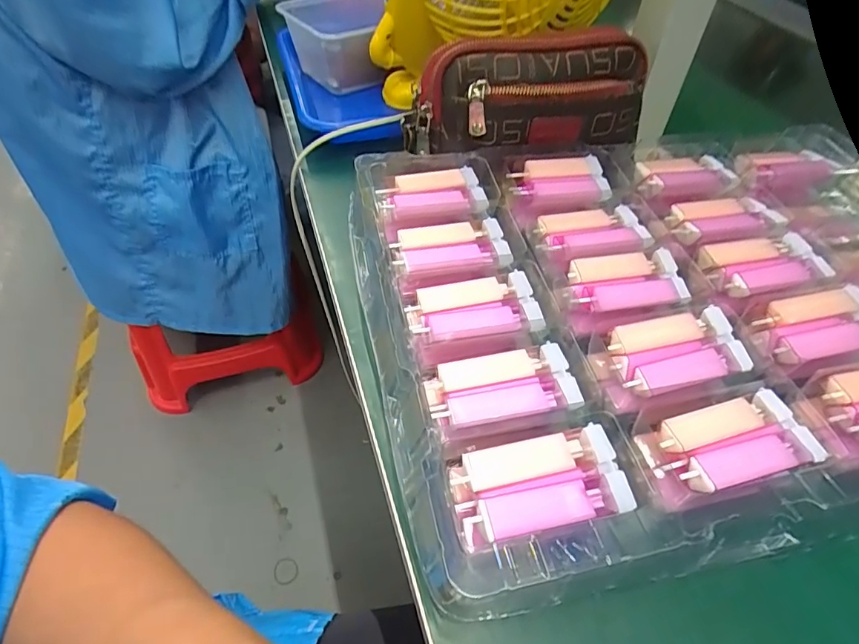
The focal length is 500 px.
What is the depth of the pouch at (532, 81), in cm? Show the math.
Endpoints: (419, 93), (646, 82)
True span ≈ 17.0 cm
Apparent span = √((646 - 419)² + (93 - 82)²) = 227 px
Distance = focal length × true span / apparent span = 500 × 17.0 / 227 = 37.4 cm
